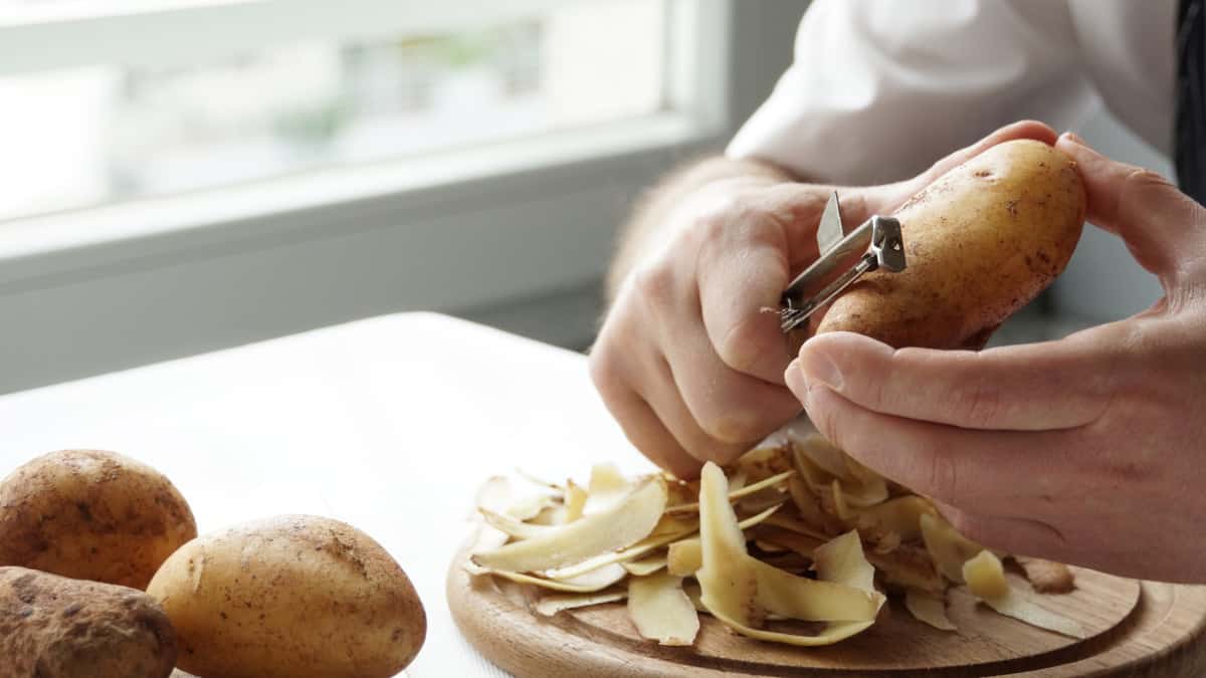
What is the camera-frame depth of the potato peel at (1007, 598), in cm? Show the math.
Edges: (968, 591), (1080, 626)
True size parallel to the image plane ≈ 4.2 cm
Size in the image = √((1080 − 968)² + (626 − 591)²) = 117 px
Focal length ≈ 2940 px
Distance = focal length × true size / size in the image = 2940 × 4.2 / 117 = 105.5 cm
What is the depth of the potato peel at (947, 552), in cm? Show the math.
Edges: (921, 515), (975, 556)
True size parallel to the image plane ≈ 2.5 cm
Size in the image = √((975 − 921)² + (556 − 515)²) = 68 px
Distance = focal length × true size / size in the image = 2940 × 2.5 / 68 = 108.1 cm
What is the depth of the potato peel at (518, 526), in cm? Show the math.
Edges: (477, 509), (551, 529)
True size parallel to the image plane ≈ 2.8 cm
Size in the image = √((551 − 477)² + (529 − 509)²) = 77 px
Distance = focal length × true size / size in the image = 2940 × 2.8 / 77 = 106.9 cm
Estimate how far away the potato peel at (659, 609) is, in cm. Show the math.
Edges: (665, 572), (665, 645)
True size parallel to the image plane ≈ 2.5 cm
Size in the image = 645 − 572 = 73 px
Distance = focal length × true size / size in the image = 2940 × 2.5 / 73 = 100.7 cm
